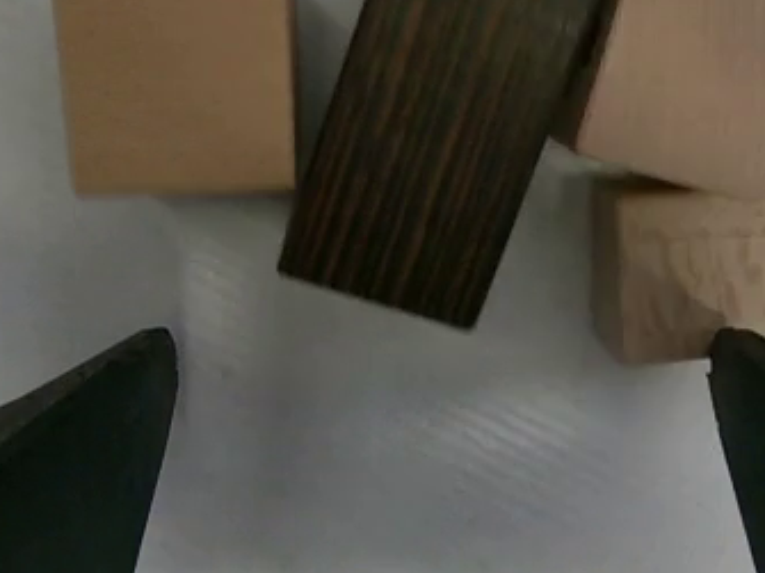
Which direction should a lid resting on the taller dark brown block near column 473, row 30 be shifted in the image to cover the pale tan block near column 174, row 53 instead, right or left?
Answer:
left
If the pale tan block near column 174, row 53 is the target, which direction of camera turn would worsen the aim, left or right?
Answer:
right
